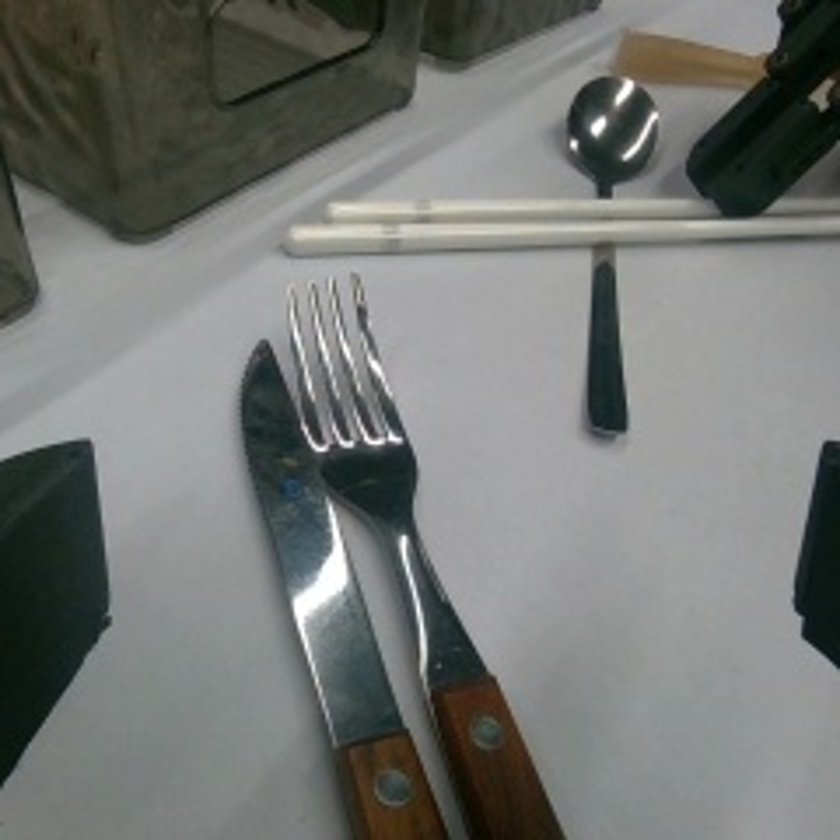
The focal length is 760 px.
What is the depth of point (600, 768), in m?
0.14
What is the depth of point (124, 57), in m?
0.19
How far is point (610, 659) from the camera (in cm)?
15.5
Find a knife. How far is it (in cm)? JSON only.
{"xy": [390, 796], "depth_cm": 12.3}
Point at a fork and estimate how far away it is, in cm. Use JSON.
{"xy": [348, 414], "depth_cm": 18.9}
